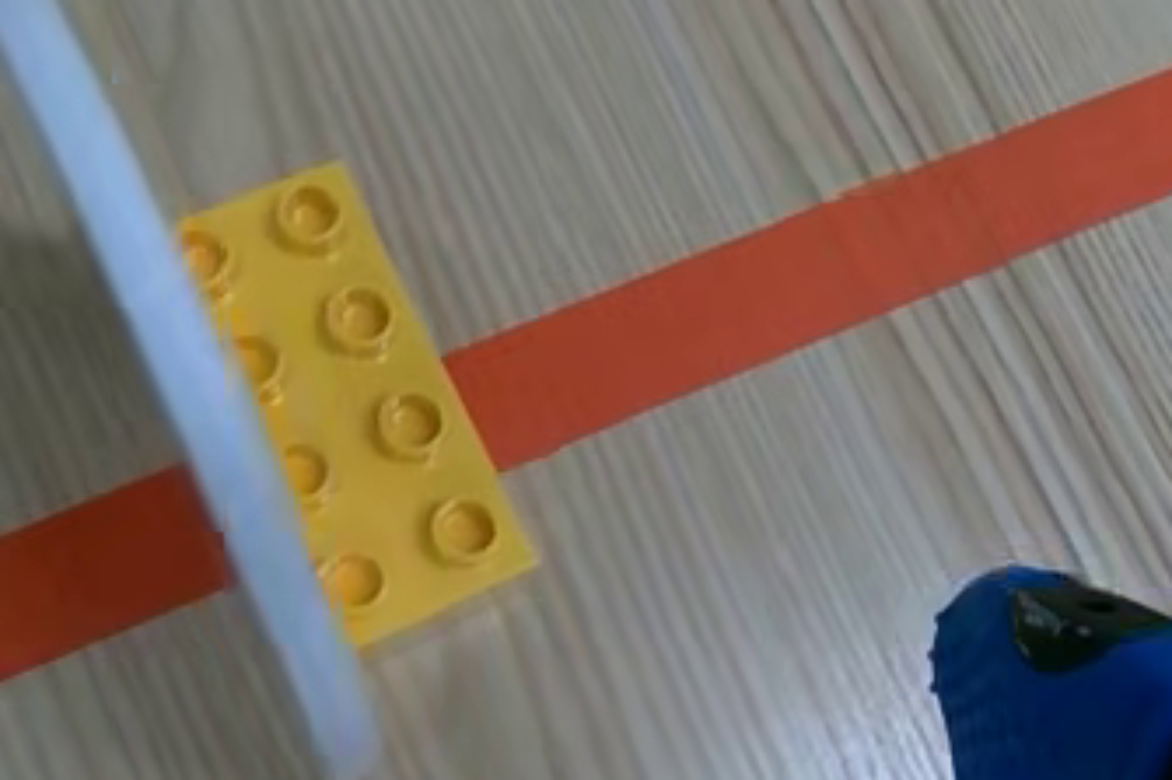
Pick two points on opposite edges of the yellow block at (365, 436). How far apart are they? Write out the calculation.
Physical size ≈ 6.4 cm
Endpoints: (249, 192), (448, 609)
Size in the image = √((448 - 249)² + (609 - 192)²) = 462 px
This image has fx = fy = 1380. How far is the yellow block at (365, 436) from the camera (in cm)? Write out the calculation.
Distance from the camera = focal length · physical size / size in the image = 1380 · 6.4 / 462 = 19.1 cm
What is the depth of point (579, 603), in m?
0.20
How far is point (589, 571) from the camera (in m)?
0.20
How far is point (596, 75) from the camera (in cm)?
21.9
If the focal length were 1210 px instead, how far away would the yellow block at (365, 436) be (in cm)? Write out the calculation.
Distance from the camera = focal length · physical size / size in the image = 1210 · 6.4 / 462 = 16.8 cm
